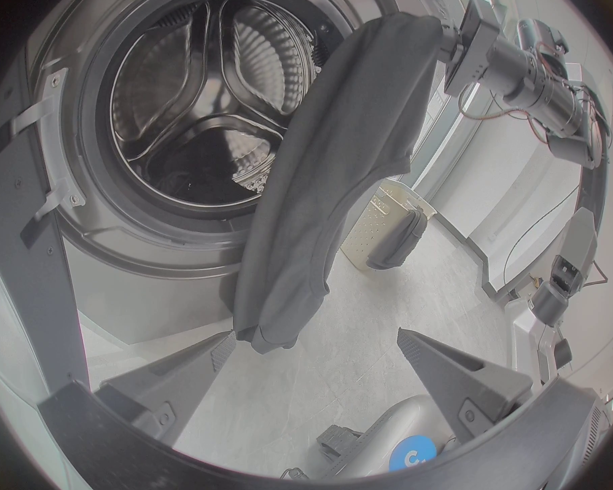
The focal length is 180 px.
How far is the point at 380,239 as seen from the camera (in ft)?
1.987

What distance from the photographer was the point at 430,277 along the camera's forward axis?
0.916 meters

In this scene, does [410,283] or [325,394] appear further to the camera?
[410,283]

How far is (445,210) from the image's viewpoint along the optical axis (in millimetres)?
1763

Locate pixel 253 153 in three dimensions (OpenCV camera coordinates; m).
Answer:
(-0.156, -0.266, 0.464)

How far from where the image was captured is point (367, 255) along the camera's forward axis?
2.232 feet

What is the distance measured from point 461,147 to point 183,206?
7.779 feet

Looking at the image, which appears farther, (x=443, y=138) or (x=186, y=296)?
(x=443, y=138)

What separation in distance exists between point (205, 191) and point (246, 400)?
0.462 meters

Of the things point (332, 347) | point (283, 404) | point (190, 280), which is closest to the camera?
point (190, 280)

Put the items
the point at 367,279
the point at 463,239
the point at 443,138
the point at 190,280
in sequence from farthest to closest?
the point at 463,239, the point at 443,138, the point at 367,279, the point at 190,280

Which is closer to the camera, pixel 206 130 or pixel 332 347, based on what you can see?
pixel 206 130

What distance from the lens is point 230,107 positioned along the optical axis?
0.312 metres

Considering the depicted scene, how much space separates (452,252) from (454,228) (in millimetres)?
631

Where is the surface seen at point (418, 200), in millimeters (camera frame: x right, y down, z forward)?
(564, -226, 775)

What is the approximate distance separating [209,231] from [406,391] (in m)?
0.711

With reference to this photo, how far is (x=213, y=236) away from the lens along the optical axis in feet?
0.765

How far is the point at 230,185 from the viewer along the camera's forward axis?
0.359m

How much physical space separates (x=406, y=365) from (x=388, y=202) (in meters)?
0.575

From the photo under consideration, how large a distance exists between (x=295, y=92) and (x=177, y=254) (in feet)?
1.564

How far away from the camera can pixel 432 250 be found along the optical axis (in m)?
1.214

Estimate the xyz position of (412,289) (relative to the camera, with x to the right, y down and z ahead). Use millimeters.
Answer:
(533, 226, 783)

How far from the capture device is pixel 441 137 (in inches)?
51.38
